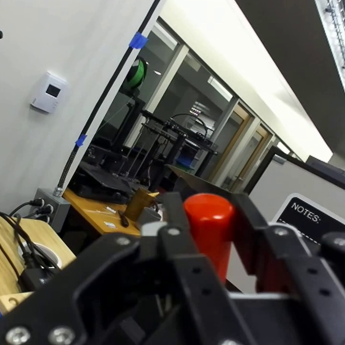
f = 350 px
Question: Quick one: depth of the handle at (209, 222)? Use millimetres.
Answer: 153

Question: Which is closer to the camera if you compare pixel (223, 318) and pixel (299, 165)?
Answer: pixel (223, 318)

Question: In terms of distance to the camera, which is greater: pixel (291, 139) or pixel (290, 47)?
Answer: pixel (291, 139)

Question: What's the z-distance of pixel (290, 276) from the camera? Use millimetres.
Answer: 99

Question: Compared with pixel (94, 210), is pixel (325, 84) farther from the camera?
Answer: yep

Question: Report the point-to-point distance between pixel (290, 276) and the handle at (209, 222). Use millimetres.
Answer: 57

